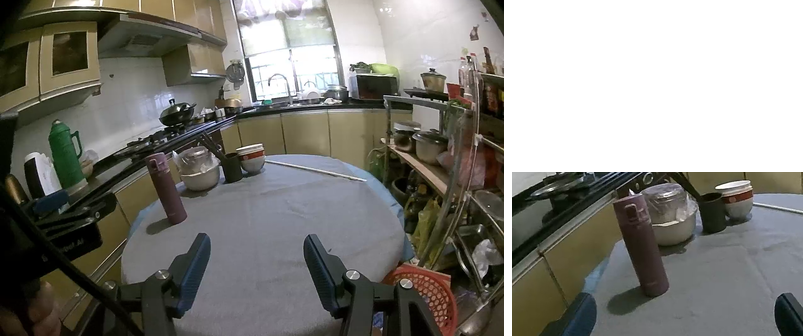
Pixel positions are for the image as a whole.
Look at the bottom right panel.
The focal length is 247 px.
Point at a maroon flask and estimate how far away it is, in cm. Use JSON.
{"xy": [642, 250], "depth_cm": 46.6}
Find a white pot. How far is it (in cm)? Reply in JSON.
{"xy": [672, 226], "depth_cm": 64.2}
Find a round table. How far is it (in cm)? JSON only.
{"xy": [765, 314], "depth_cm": 40.4}
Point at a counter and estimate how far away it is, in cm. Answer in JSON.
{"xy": [524, 226], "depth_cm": 63.2}
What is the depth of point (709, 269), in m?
0.557
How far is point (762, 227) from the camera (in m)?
0.684
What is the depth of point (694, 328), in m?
0.412
